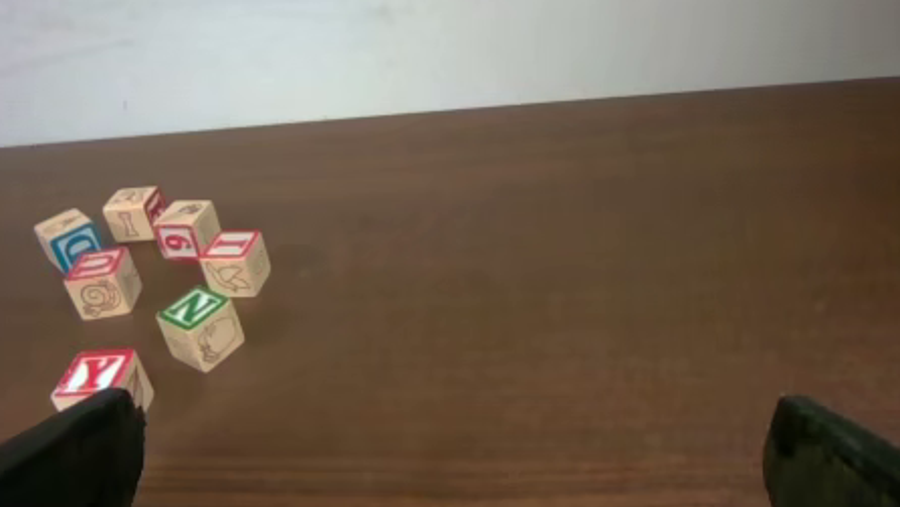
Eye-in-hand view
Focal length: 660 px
Q: When the red-lettered block at pixel (103,368) is dragged toward the photo's centre, which side of it leads, left or right?
Options: right | left
A: right
Q: Which thirds line would the butterfly block at pixel (198,322) have to cross the centre of the frame to reach: left or right?
Options: right | left
A: right
Q: Would the centre of the photo get closer to the red-lettered block at pixel (103,368) if the red-lettered block at pixel (103,368) were nudged slightly rightward?
Options: no | yes
A: yes
